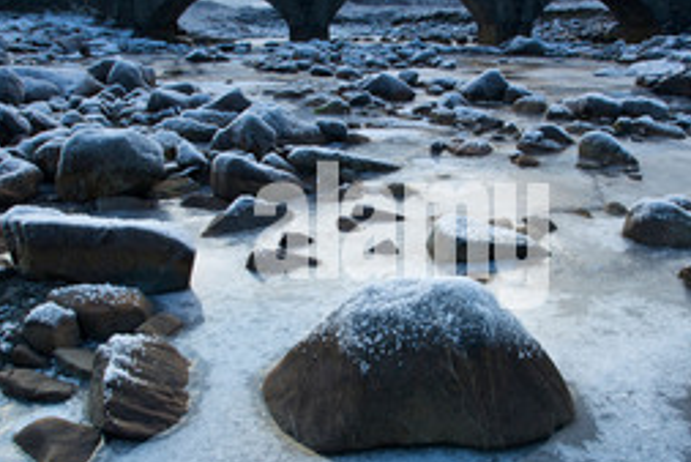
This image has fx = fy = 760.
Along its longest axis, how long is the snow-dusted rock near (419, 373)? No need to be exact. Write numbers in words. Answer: Seventy-six centimetres
